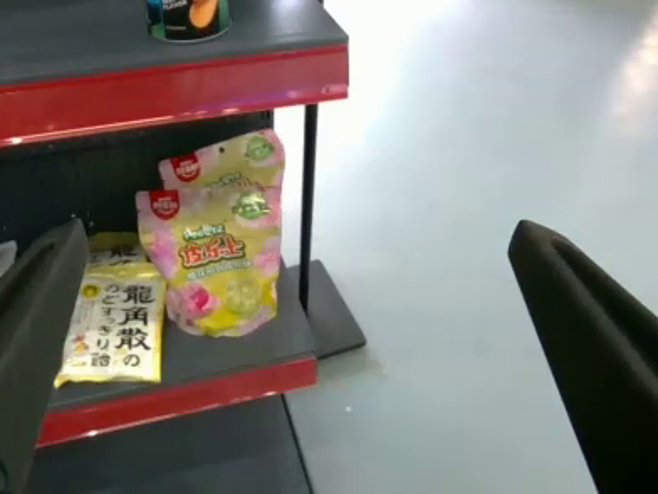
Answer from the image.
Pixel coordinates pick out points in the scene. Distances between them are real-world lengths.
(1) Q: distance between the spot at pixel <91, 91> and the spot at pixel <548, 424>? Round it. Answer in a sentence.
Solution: In the real scene, the spot at pixel <91, 91> and the spot at pixel <548, 424> are separated by 1.3 m, point to point.
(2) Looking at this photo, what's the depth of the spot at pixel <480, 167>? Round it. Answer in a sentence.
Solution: In this image, the depth of the spot at pixel <480, 167> is roughly 2.0 m.
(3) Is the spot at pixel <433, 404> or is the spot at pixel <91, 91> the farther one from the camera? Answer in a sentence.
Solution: Of the spot at pixel <433, 404> and the spot at pixel <91, 91>, the one farther from the camera is the spot at pixel <433, 404>.
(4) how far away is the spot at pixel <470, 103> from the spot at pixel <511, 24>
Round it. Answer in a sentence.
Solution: The estimated distance from the spot at pixel <470, 103> to the spot at pixel <511, 24> is 0.8 m.
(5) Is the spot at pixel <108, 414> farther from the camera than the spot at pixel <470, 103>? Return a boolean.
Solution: false
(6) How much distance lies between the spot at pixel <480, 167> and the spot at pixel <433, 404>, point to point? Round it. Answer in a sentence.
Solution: The spot at pixel <480, 167> and the spot at pixel <433, 404> are 1.0 m apart.
